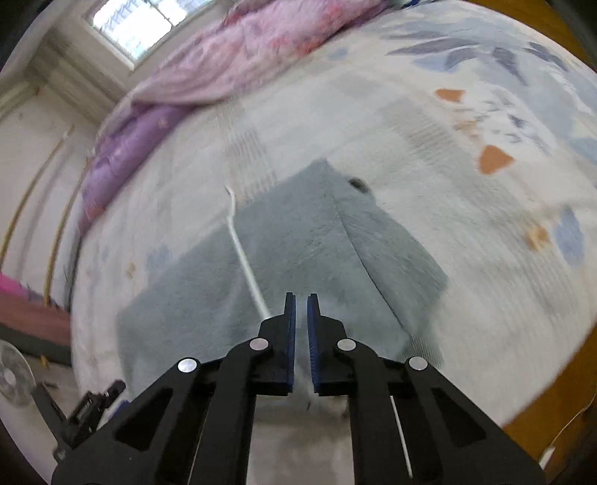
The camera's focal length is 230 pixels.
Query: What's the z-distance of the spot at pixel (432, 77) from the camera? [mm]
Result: Roughly 256 millimeters.
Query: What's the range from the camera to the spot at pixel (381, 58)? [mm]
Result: Roughly 325 millimeters.
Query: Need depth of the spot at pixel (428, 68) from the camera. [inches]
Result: Roughly 10.5 inches.
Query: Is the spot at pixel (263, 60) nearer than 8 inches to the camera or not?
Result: No.
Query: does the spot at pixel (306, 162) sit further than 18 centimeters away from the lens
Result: Yes.
